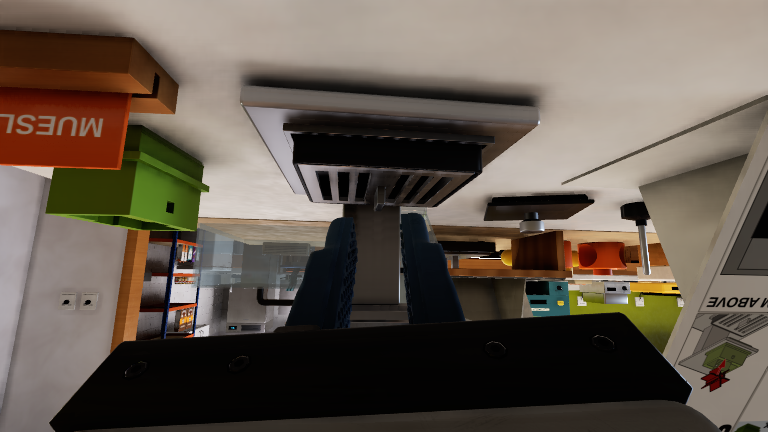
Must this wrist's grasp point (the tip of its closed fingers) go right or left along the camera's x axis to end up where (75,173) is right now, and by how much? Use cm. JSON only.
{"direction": "left", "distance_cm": 21.1}

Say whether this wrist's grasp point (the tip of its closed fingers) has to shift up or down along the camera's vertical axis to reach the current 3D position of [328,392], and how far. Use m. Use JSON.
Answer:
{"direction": "down", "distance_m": 0.023}

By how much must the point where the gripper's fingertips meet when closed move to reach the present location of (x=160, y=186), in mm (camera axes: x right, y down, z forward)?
(-170, -31, 104)

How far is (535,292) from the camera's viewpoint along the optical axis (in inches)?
120.26

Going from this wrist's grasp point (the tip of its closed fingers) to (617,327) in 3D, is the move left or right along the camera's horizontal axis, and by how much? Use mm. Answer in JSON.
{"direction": "right", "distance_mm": 50}

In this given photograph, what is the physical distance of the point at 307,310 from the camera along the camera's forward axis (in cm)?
10.1

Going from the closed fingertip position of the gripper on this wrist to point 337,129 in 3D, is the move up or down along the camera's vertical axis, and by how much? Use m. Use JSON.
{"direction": "up", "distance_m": 0.060}

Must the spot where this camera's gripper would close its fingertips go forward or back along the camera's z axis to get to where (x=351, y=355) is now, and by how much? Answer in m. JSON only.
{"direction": "back", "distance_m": 0.095}

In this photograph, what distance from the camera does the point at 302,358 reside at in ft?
0.23

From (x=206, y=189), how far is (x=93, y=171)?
93mm

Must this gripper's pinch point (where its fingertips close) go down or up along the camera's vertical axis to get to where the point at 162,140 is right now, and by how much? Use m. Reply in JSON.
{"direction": "up", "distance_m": 0.067}

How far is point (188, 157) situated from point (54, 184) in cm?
9.1

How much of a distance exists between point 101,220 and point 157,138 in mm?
84

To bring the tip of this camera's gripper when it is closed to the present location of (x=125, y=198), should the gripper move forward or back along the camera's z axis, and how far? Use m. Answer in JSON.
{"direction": "forward", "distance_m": 0.075}

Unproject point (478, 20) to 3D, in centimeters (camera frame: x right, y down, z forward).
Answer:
(3.9, -8.0, 14.3)

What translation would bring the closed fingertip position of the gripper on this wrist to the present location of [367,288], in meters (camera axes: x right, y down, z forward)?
(-0.014, 0.063, 0.177)

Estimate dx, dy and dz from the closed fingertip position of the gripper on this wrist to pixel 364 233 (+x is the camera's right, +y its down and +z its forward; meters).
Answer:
(-0.017, 0.009, 0.186)

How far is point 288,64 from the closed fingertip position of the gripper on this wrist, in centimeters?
9.7

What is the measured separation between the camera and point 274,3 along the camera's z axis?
13.6 cm

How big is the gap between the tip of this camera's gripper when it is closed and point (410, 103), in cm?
7.9
